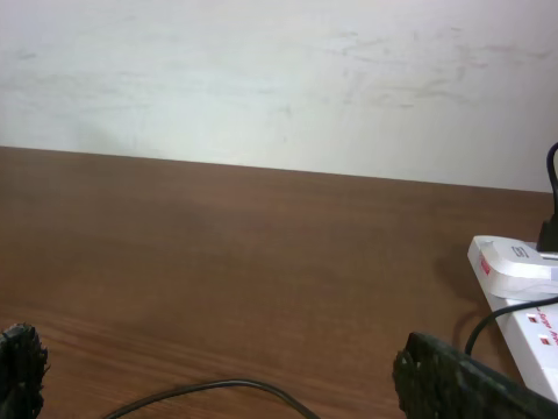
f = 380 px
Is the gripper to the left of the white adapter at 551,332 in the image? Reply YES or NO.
YES

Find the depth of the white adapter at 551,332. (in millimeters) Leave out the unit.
282

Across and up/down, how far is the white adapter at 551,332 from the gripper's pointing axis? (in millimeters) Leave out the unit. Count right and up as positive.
246, -131

